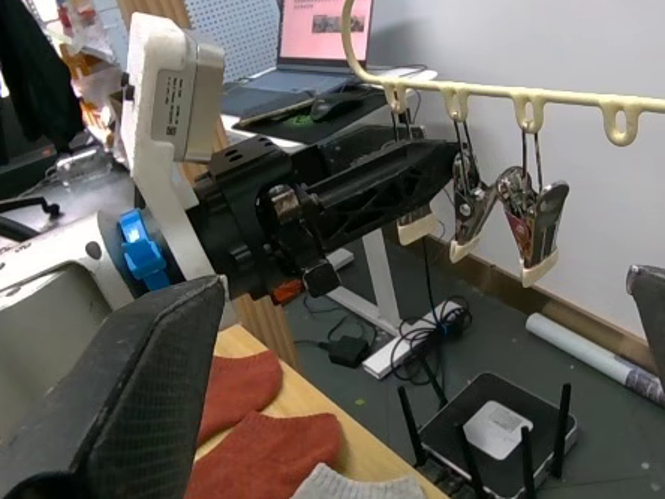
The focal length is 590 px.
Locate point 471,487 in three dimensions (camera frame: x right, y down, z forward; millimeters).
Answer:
(249, 427, 1049)

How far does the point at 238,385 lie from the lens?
0.52 m

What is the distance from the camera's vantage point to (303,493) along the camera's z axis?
1.324ft

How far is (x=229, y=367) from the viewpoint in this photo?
0.54m

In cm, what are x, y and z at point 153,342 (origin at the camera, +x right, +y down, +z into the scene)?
(-2.2, 1.2, 7.6)

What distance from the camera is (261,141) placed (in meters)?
0.23

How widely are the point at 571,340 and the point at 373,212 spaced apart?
1248 millimetres

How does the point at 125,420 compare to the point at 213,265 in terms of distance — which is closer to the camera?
the point at 125,420

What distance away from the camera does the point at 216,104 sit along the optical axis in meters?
0.20

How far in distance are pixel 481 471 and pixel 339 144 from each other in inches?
38.93

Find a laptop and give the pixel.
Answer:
(327,20)

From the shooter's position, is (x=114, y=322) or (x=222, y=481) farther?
(x=222, y=481)

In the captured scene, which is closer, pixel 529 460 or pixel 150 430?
pixel 150 430

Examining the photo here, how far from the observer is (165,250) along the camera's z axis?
0.22 metres

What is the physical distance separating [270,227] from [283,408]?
310mm

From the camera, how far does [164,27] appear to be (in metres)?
0.18

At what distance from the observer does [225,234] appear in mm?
214

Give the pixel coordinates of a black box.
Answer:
[499, 432]

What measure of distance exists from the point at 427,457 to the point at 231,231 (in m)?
1.01
